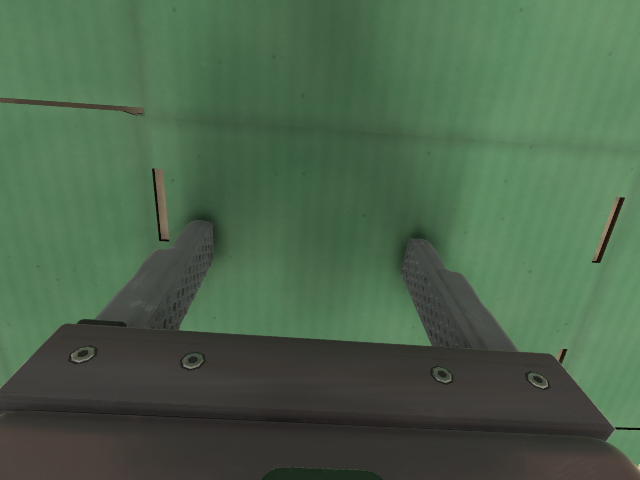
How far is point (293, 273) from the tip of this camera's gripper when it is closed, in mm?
16

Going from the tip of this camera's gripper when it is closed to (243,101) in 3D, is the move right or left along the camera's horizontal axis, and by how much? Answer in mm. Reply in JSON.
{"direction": "left", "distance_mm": 27}

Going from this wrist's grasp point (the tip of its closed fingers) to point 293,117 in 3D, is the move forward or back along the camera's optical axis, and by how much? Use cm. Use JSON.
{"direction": "back", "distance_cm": 1.9}

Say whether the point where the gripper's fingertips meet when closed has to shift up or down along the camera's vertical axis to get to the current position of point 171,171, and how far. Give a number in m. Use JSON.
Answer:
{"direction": "up", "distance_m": 0.034}

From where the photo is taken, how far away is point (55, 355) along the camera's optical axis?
6.5cm

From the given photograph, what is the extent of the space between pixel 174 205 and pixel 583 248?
0.651 ft

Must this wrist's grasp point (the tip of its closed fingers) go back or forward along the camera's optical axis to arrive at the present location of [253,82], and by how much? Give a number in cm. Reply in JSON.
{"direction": "back", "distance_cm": 2.5}

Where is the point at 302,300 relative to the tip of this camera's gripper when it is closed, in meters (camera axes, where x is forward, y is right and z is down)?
(0.011, -0.004, 0.027)

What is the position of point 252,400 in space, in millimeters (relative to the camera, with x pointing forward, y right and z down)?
(61, -12, 29)

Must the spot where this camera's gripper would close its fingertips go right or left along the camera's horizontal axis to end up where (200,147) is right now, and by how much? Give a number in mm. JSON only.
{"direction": "left", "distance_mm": 47}

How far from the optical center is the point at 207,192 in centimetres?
15.4

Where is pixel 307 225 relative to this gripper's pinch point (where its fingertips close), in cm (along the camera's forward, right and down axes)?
(-0.3, -0.1, -1.1)

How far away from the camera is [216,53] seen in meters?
0.135

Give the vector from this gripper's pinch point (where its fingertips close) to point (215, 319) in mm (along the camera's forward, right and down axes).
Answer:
(13, -49, 37)

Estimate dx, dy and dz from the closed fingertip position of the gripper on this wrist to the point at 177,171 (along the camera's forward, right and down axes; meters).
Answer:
(-0.013, -0.058, -0.034)

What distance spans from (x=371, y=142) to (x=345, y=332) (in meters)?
0.098

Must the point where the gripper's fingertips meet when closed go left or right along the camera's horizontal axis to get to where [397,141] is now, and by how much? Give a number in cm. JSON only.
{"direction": "right", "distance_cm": 3.8}

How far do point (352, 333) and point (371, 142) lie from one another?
9.8 cm

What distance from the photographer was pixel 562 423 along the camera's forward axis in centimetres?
6.3

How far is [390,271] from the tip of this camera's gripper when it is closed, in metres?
0.042
